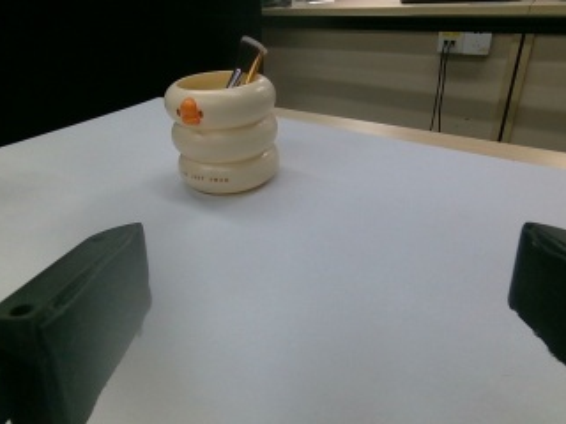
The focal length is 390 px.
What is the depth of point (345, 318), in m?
0.230
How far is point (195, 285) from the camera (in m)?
0.262
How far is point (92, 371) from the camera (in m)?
0.068
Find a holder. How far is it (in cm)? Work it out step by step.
Location: (223, 131)
Edge pixels: (172, 135), (276, 128)
Apparent size = sqrt((276 - 172)^2 + (135 - 128)^2) = 104 px
Physical size: about 9.6 cm
Depth = focal length * physical size / apparent size = 390 * 9.6 / 104 = 36.0 cm
